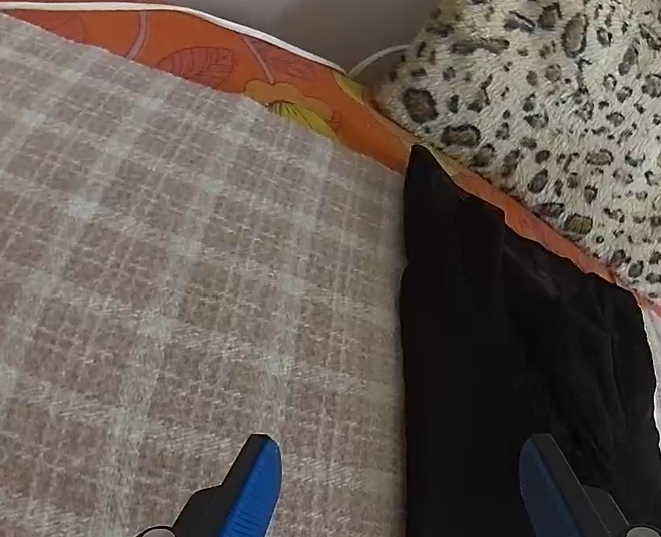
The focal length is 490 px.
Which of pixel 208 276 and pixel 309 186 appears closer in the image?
pixel 208 276

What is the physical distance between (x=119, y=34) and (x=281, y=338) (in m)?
0.208

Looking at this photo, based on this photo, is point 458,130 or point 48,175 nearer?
point 48,175

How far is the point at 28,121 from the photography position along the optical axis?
0.627 ft

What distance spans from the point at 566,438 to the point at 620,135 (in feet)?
0.823

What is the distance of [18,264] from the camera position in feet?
0.519

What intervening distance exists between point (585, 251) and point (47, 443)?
404mm

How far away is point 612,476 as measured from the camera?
216 millimetres

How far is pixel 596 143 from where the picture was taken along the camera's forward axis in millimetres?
334

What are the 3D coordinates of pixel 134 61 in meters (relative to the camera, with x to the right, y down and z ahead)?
(-0.113, -0.117, 0.245)

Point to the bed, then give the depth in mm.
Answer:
(52,266), 165 mm

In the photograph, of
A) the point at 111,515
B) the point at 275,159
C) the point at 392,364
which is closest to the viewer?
the point at 111,515

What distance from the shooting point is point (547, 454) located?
9.3 cm

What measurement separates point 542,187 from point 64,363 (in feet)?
1.090

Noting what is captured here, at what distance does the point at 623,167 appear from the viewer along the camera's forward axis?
343 millimetres

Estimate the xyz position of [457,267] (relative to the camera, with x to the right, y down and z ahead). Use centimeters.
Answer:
(6.5, -0.1, 24.8)

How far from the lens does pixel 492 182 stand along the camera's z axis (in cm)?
35.6

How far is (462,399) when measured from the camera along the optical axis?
0.685 ft
